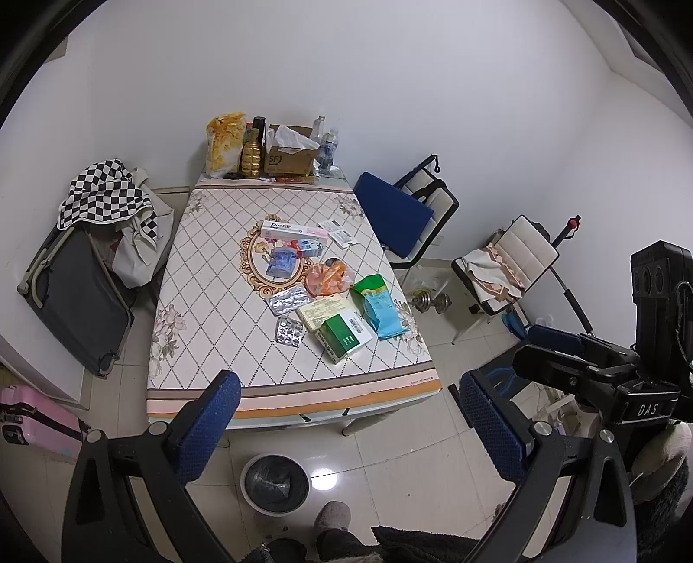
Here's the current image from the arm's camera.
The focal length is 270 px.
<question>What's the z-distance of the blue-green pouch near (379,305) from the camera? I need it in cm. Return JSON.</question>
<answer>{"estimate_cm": 69.5}</answer>
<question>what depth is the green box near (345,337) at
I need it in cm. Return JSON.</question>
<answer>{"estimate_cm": 55.0}</answer>
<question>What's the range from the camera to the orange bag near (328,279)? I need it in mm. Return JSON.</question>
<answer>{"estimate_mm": 696}</answer>
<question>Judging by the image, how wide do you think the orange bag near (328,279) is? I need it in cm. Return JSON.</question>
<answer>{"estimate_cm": 12.6}</answer>
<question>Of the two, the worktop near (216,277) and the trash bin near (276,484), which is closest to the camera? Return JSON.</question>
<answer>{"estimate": "worktop"}</answer>
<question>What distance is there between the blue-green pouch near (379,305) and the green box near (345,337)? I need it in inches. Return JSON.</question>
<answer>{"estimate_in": 7.1}</answer>
